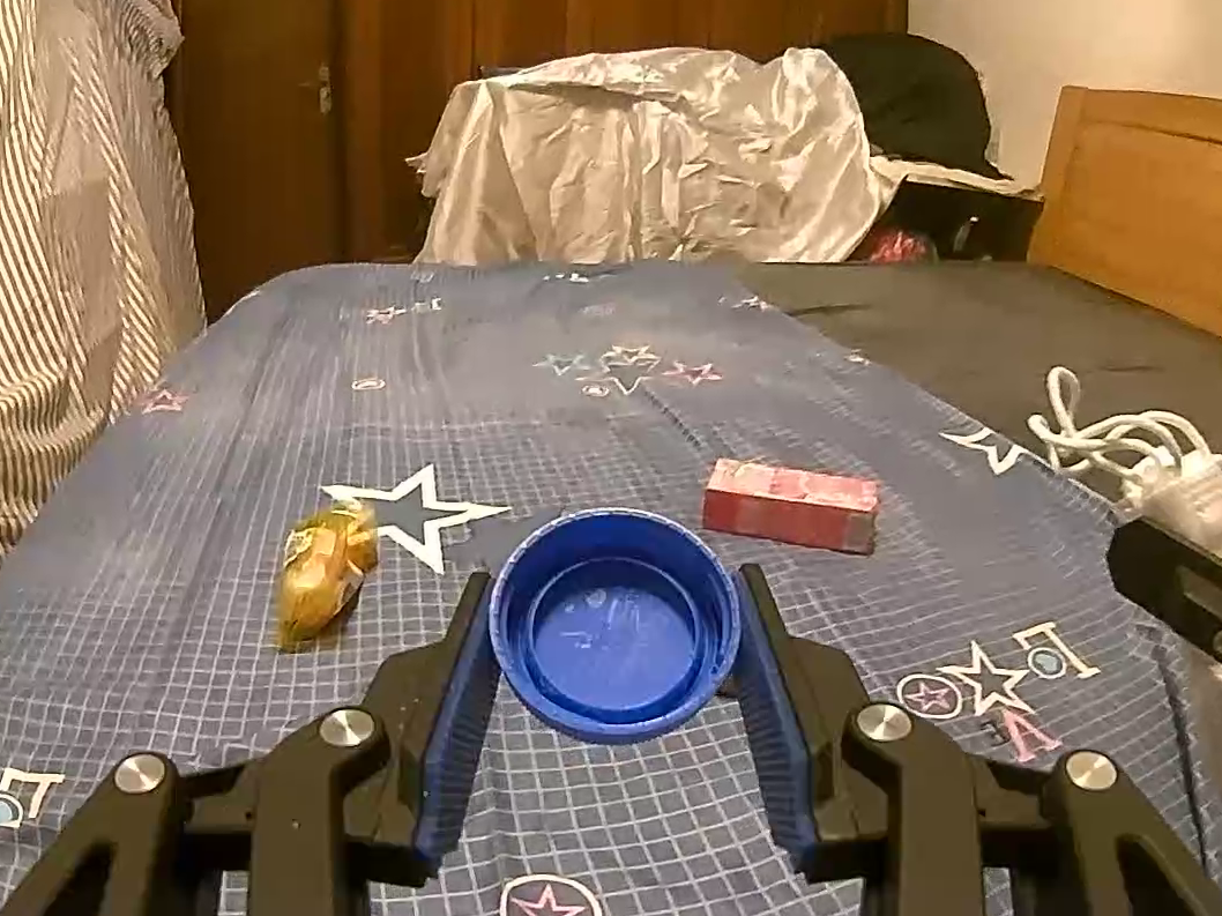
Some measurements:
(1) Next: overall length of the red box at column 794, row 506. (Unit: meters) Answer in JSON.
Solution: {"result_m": 0.124}
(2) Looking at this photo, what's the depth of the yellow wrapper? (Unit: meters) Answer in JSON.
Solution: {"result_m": 0.392}
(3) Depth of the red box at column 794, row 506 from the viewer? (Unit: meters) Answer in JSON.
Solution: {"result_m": 0.490}
